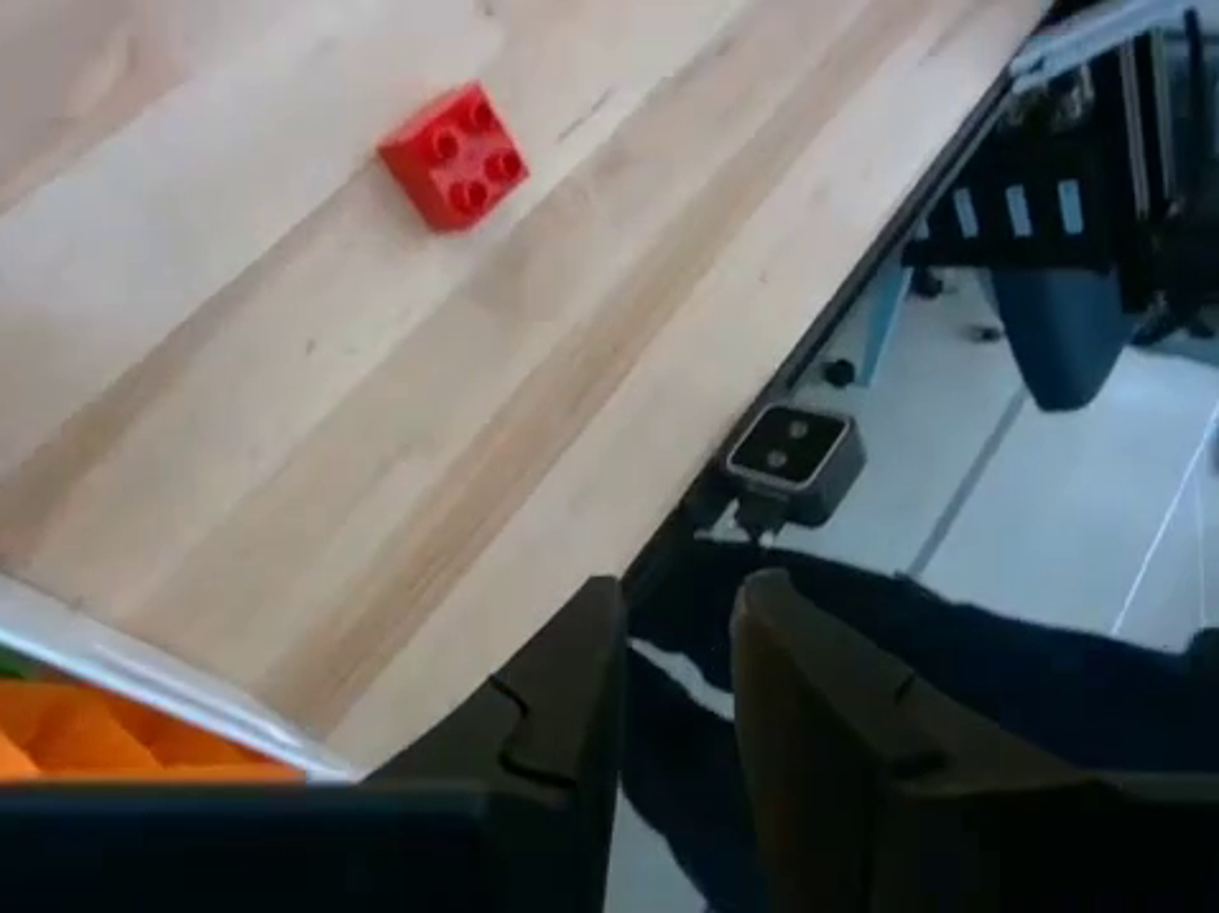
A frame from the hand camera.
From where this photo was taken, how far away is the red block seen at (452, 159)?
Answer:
It's 242mm away.
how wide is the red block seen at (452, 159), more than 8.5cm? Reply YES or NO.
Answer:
NO
